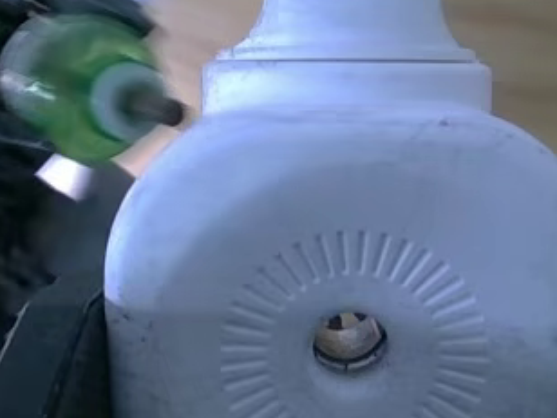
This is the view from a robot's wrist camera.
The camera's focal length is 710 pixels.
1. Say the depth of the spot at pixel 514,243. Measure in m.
The depth is 0.075 m.
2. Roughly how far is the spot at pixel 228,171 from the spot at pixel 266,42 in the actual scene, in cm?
The distance is about 1.7 cm.
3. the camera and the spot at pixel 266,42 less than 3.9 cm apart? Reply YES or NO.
NO
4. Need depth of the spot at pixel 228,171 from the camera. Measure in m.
Depth: 0.076 m.
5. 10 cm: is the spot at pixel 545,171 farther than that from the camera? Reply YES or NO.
NO
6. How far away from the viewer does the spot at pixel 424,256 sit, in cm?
Close to 7.6 cm.
